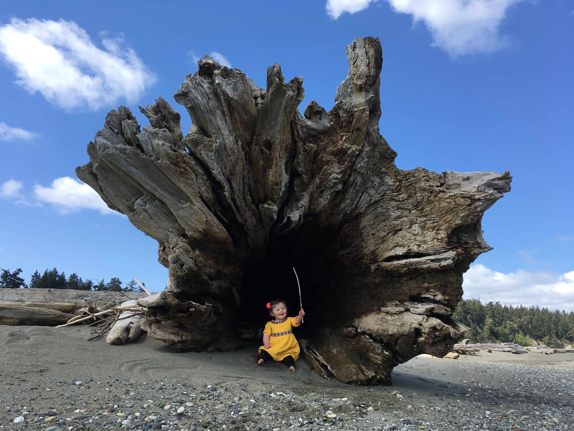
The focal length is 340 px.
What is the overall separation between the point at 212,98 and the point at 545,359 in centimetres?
2129

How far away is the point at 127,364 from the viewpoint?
208 inches

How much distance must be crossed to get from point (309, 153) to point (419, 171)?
2.14 metres

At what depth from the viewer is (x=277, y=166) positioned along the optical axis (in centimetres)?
604

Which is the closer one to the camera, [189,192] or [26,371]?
[26,371]

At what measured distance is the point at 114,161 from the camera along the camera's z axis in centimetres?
579

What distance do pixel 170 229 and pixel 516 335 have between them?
61.5 m

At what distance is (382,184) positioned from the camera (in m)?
6.58

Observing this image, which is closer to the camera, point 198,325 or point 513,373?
point 198,325

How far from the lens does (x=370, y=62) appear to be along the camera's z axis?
6242mm

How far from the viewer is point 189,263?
5.92 meters

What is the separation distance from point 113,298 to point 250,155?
845 cm

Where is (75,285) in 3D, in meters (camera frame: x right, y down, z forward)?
(-18.01, 5.94, 28.56)

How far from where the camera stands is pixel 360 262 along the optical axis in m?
6.65

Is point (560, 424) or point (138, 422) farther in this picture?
point (560, 424)

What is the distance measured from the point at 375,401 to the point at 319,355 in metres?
1.72

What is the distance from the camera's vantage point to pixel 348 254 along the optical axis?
684 centimetres

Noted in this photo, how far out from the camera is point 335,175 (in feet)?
20.5

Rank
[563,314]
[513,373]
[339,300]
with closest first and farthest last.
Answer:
[339,300], [513,373], [563,314]

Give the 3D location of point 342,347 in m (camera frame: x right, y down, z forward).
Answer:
(1.03, 2.47, 6.28)

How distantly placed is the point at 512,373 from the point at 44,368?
12217mm

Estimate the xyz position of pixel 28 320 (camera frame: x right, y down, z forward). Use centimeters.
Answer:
(-572, 231, 744)

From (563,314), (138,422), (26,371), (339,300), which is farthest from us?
(563,314)
